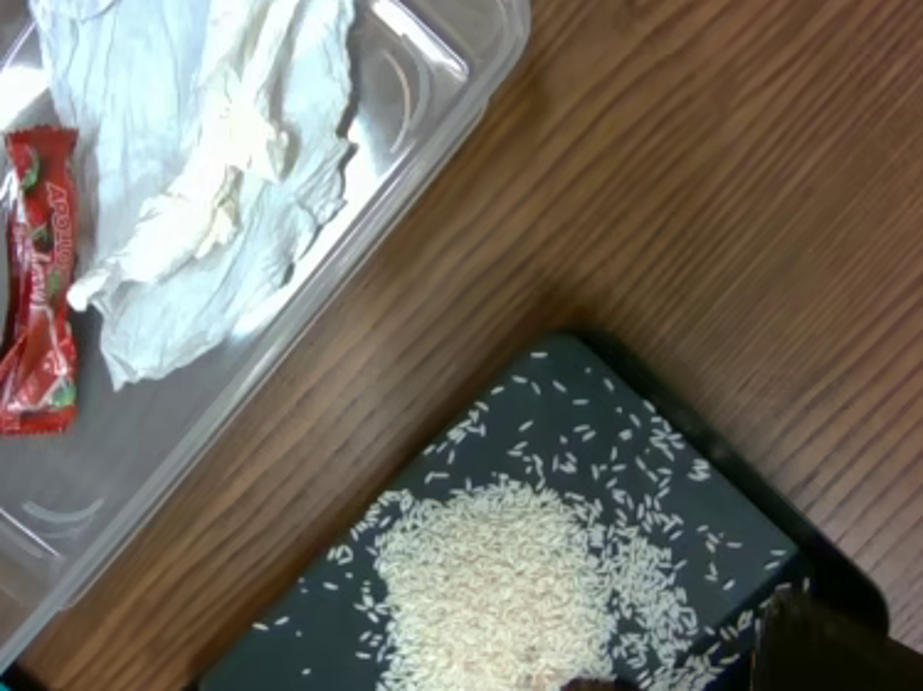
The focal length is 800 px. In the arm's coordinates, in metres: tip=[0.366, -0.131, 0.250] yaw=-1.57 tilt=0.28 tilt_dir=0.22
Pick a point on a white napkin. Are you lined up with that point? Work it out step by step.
White napkin: pixel (196, 45)
Going straight down, the gripper lands at: (408, 326)
Gap right in the picture ~ -0.087 m
Gap up in the picture ~ 0.116 m
Picture right, in the arm's axes = (cos(yaw), sin(yaw)) = (cos(-1.57), sin(-1.57)) = (0.001, -1.000)
Picture up, in the arm's axes = (-sin(yaw), cos(yaw)) = (1.000, 0.001)
Move = gap right * picture right + gap up * picture up = -0.087 * (0.001, -1.000) + 0.116 * (1.000, 0.001) = (0.116, 0.087) m
Target = tip + move = (0.366, -0.131) + (0.116, 0.087) = (0.482, -0.044) m
Distance to move = sqrt(0.116**2 + 0.087**2) = 0.145 m
Lined up (within 0.02 m)? 0.145 >= 0.02, so no
